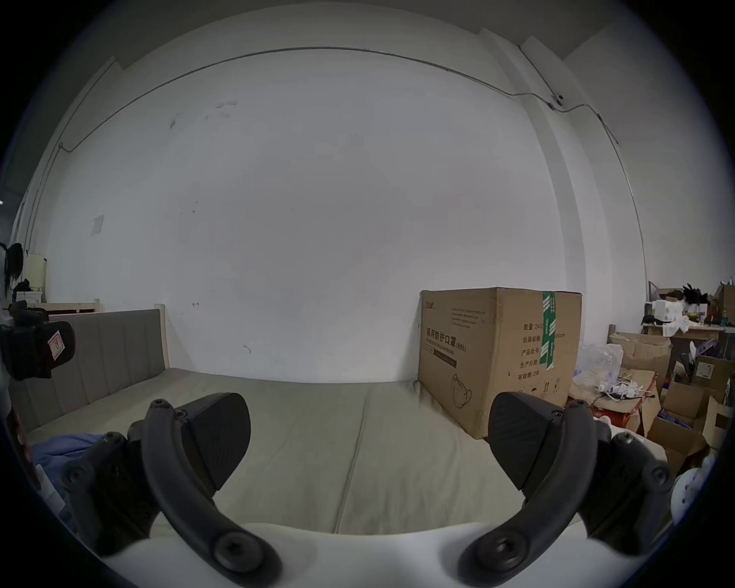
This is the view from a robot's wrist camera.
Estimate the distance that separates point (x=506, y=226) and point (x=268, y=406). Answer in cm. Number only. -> 166.3
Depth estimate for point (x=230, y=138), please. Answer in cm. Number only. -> 98.2
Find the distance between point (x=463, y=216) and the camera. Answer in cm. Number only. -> 117.2
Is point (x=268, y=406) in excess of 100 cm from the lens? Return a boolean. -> False
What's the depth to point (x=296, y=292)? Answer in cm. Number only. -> 105.4
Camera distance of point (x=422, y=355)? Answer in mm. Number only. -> 1097
